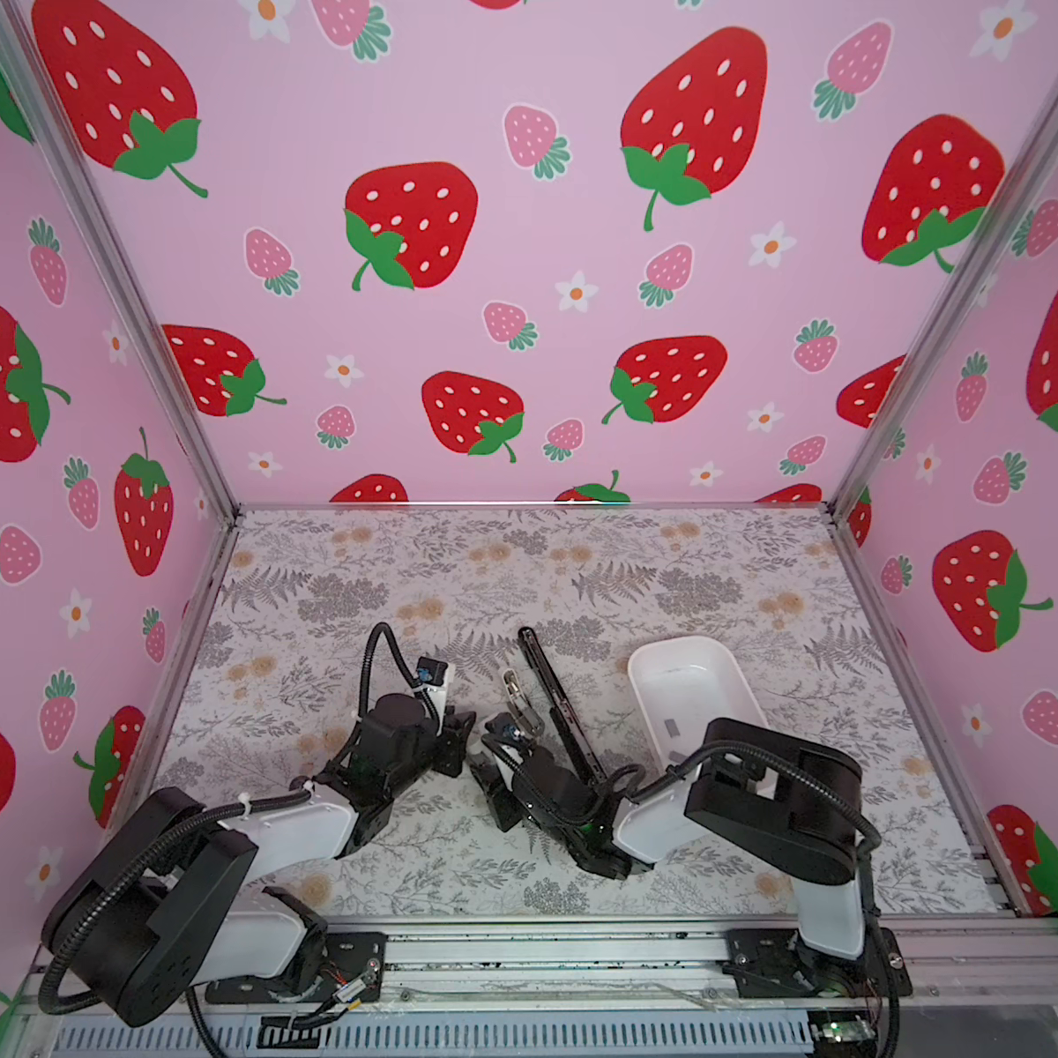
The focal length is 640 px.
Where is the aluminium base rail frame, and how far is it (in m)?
(652, 980), 0.747 m
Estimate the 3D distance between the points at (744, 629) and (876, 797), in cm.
30.3
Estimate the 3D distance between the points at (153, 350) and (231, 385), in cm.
12.2
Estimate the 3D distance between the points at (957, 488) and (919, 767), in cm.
40.7
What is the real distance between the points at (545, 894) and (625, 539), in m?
0.625
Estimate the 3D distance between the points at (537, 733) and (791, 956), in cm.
40.4
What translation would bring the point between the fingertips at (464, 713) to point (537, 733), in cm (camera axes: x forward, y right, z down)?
4.2, 10.5, 3.9
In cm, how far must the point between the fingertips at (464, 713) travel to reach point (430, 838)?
16.8
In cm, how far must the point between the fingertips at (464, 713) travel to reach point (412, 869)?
20.8
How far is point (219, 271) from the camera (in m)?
0.923
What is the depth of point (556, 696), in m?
0.961
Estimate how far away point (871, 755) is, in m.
0.924
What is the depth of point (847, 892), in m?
0.550
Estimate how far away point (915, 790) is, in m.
0.894
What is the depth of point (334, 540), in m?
1.191
